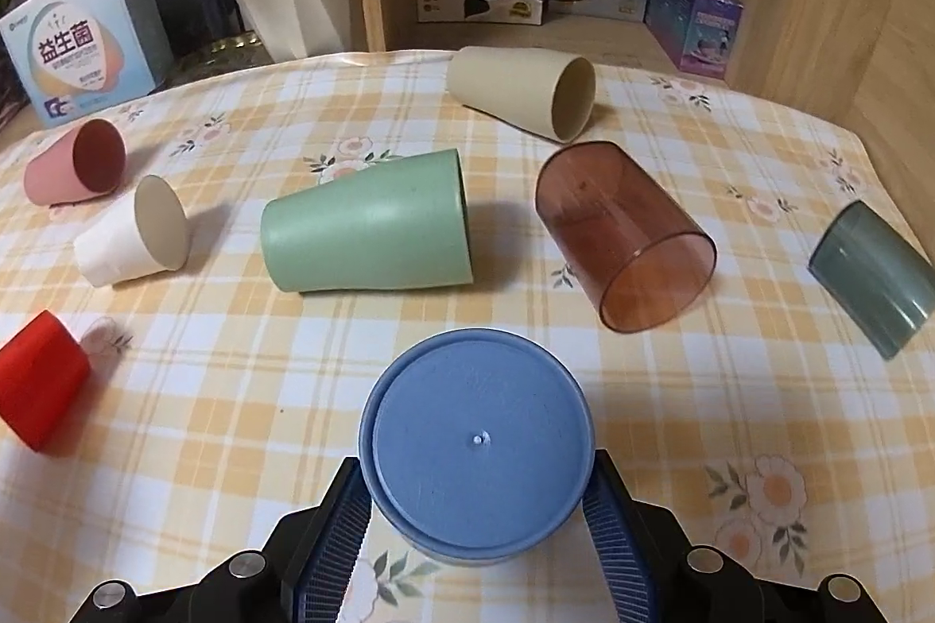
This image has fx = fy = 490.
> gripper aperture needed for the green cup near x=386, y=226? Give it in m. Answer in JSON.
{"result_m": 0.060}
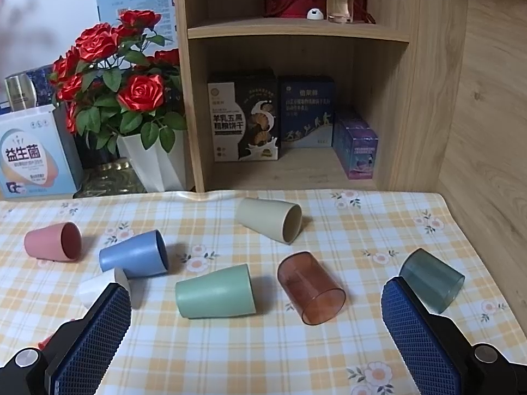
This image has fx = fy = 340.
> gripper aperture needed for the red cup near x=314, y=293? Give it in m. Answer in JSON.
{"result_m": 0.061}
